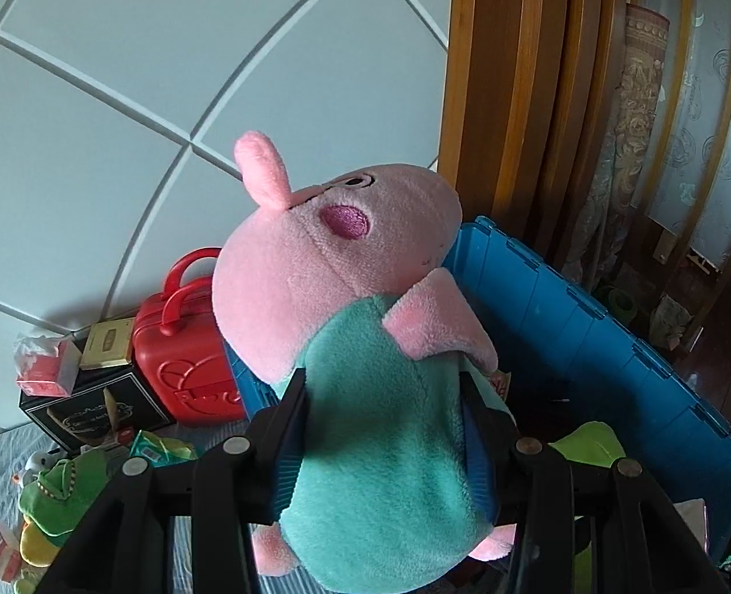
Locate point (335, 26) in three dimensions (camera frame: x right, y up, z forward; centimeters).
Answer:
(-5.2, 42.9, 44.0)

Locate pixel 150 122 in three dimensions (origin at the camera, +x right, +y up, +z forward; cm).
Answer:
(-32.0, 25.3, 40.4)

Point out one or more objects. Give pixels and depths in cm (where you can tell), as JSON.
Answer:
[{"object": "blue crate", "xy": [580, 324], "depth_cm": 40.5}, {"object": "green crocodile plush", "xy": [64, 485]}, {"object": "black box", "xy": [88, 405], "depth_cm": 44.9}, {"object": "pink pig plush", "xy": [356, 290], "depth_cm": 11.8}, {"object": "red toy suitcase", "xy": [179, 353], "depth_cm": 44.9}]

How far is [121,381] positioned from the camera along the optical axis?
18.35 inches

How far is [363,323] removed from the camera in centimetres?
11.1

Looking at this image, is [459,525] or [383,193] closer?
[459,525]

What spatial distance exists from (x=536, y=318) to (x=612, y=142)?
2.340 ft

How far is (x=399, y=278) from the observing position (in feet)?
0.40

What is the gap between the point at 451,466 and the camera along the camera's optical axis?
0.298 feet

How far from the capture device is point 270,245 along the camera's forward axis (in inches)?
4.90

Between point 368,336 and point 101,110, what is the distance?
1.737ft

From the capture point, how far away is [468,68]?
0.47m

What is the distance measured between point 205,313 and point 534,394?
20.00 inches

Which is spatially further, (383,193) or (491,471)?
(383,193)

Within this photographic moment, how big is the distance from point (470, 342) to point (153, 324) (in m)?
0.49

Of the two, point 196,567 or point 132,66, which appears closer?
point 196,567

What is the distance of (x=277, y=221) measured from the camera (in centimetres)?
12.6

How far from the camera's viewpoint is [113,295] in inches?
20.68
